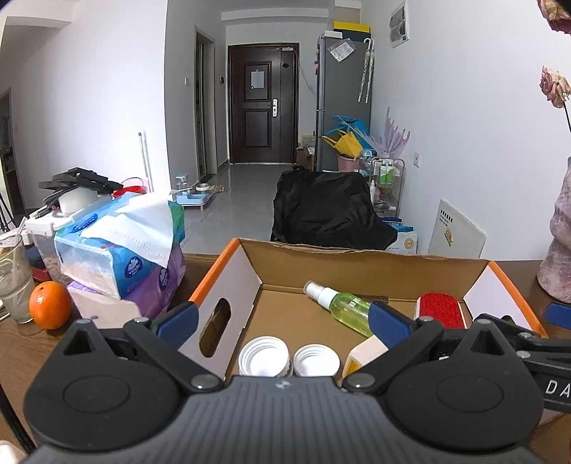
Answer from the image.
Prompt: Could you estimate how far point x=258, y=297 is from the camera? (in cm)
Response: Approx. 32.1 cm

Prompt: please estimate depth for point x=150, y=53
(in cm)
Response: Approx. 180.7 cm

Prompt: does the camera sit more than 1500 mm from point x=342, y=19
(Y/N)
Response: Y

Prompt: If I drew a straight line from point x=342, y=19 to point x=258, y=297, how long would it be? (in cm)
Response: Approx. 367.1 cm

